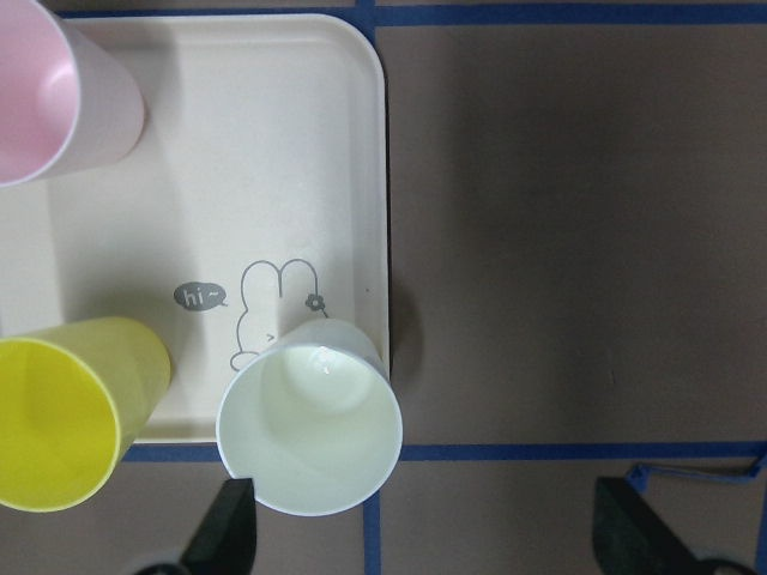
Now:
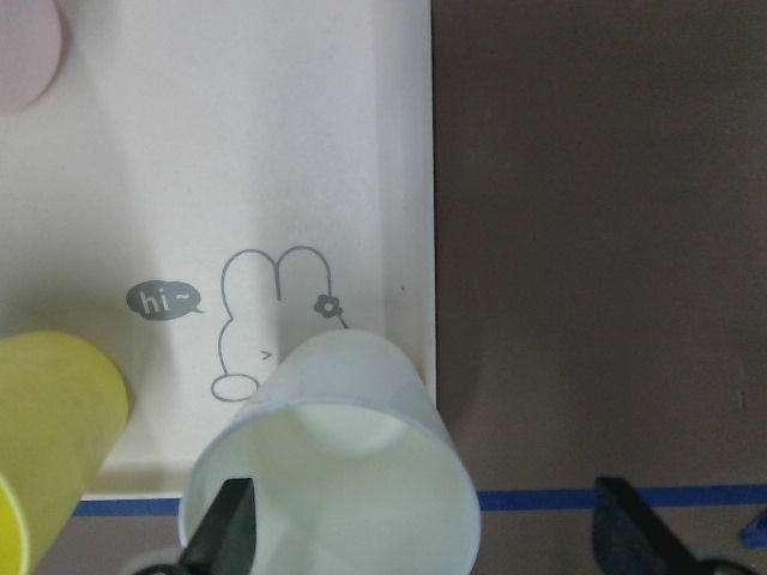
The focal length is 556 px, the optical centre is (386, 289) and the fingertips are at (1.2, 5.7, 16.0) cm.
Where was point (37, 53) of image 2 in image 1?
[128, 127]
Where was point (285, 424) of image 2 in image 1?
[282, 388]
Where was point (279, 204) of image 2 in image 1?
[283, 229]
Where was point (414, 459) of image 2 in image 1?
[372, 410]
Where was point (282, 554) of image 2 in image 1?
[279, 463]
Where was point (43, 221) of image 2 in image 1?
[120, 238]
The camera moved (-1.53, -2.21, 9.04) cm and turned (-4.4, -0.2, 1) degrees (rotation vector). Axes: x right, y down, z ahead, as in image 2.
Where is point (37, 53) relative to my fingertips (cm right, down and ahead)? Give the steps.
Same point in image 1: (128, 127)
Lens distortion: small
Without the rotation = (128, 127) rotated by (4.4, 0.2, -1) degrees = (121, 85)
Parallax in x = 121 - 37 = 84 px
Pixels from centre = 121 - 386 = -265 px
Depth = (focal length * move right - pixels from centre * move ahead) / parallax = (556 * (-1.53) - (-265) * 9.04) / 84 = (-850.68 - (-2395.6)) / 84 = 1544.92 / 84 = 18.4 cm
Right of the camera = (x - centre x) * depth / focal length = (37 - 386) * 18.4 / 556 = -11.5 cm
Down from the camera = (y - centre y) * depth / focal length = (53 - 289) * 18.4 / 556 = -7.8 cm
From the fingertips = (right, down, depth) - fingertips = (-11.5, -7.8, 18.4) - (1.2, 5.7, 16.0) = (-12.7, -13.5, 2.4) cm
Would the fingertips close on that exact spot? no
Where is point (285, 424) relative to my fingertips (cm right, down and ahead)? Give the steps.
Same point in image 1: (282, 388)
Lens distortion: small
Without the rotation = (282, 388) rotated by (4.4, 0.2, -1) degrees = (286, 346)
Parallax in y = 346 - 424 = -78 px
Pixels from centre = 346 - 289 = 57 px
Depth = (focal length * move down - pixels from centre * move ahead) / parallax = (556 * (-2.21) - 57 * 9.04) / (-78) = (-1228.76 - 515.28) / (-78) = -1744.04 / (-78) = 22.4 cm
Right of the camera = (x - centre x) * depth / focal length = (285 - 386) * 22.4 / 556 = -4.1 cm
Down from the camera = (y - centre y) * depth / focal length = (424 - 289) * 22.4 / 556 = 5.4 cm
From the fingertips = (right, down, depth) - fingertips = (-4.1, 5.4, 22.4) - (1.2, 5.7, 16.0) = (-5.3, -0.3, 6.4) cm
Would the fingertips close on that exact spot? no
